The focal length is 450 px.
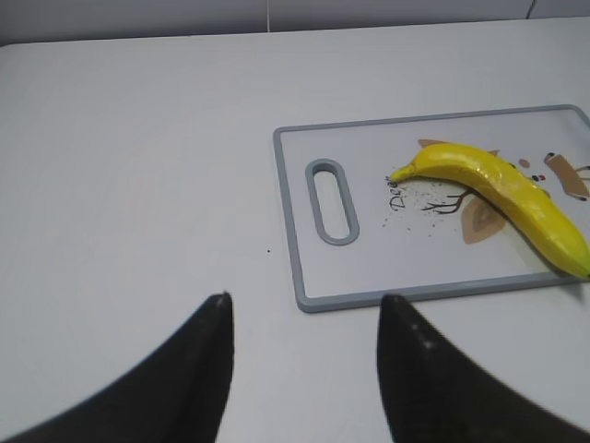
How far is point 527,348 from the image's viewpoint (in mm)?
349

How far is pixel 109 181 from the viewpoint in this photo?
0.463 meters

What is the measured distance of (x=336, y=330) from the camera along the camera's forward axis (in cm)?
36.0

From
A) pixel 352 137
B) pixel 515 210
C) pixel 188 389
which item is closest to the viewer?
pixel 188 389

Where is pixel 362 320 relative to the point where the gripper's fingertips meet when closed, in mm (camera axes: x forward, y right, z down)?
(245, 51, 58)

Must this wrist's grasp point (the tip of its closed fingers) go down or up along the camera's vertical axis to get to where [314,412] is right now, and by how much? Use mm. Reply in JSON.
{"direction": "down", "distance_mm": 111}

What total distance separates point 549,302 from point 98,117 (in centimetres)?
49.9

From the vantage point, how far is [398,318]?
10.1 cm

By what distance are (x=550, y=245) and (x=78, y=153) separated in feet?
1.533

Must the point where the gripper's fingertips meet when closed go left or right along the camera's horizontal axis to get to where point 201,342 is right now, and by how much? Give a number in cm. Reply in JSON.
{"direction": "left", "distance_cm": 2.1}

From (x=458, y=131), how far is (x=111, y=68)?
1.447 feet

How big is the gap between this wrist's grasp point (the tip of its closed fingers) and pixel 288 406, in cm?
23.0

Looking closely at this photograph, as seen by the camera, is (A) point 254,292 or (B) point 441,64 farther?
(B) point 441,64

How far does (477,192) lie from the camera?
44.4cm

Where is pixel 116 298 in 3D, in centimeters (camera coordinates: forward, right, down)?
(37.7, -15.0, 7.5)

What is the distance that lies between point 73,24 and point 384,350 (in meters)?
0.691

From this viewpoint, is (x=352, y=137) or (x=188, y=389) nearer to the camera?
(x=188, y=389)

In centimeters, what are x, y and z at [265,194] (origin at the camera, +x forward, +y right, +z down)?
(45.0, -3.1, -1.4)

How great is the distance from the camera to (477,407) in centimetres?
7.0

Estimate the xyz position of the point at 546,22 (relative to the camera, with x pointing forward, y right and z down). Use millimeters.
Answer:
(660, 360, -268)

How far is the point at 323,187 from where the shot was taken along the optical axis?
45.4 cm

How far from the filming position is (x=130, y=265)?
39.8 centimetres

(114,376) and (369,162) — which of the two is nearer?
(114,376)

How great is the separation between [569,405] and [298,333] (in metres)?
0.199

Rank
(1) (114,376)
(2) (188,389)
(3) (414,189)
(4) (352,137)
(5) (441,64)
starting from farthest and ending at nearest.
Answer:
(5) (441,64) → (4) (352,137) → (3) (414,189) → (1) (114,376) → (2) (188,389)

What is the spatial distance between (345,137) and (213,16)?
30.1cm

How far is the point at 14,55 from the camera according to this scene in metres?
0.615
